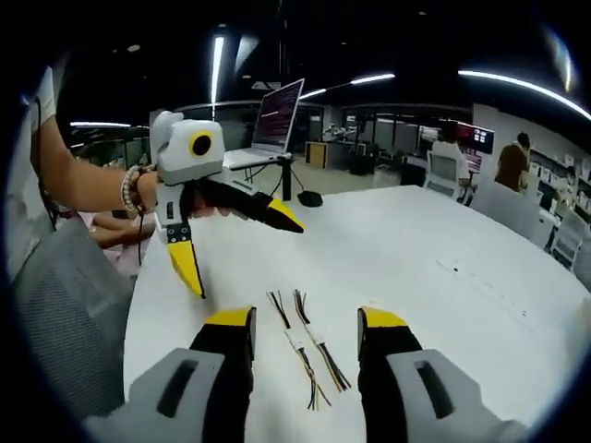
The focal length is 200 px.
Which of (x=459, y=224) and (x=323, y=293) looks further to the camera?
(x=459, y=224)

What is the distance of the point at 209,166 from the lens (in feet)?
0.67

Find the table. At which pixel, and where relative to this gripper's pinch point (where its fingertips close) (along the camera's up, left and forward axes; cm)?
(444,248), offset (-0.3, -33.9, 25.9)

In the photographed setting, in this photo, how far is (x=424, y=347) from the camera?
0.18 meters

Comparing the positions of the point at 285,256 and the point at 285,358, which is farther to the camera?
the point at 285,256

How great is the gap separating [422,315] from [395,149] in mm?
5173

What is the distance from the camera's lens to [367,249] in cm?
39.3

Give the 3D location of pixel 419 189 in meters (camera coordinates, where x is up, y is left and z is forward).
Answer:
(0.186, -0.616, 0.882)

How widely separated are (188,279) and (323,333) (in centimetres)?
17.3

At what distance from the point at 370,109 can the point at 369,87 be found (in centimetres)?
68.2

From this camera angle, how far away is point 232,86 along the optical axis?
13.146 ft

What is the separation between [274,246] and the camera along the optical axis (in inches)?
15.71

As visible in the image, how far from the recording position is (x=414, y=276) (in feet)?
1.02

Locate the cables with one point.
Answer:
(301, 353)

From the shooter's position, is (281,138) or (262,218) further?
(281,138)

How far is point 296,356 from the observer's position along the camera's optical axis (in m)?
0.19

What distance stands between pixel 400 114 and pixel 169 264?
5630mm

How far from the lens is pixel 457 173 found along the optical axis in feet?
5.06

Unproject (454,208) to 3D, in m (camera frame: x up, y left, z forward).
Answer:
(0.074, -0.667, 0.662)
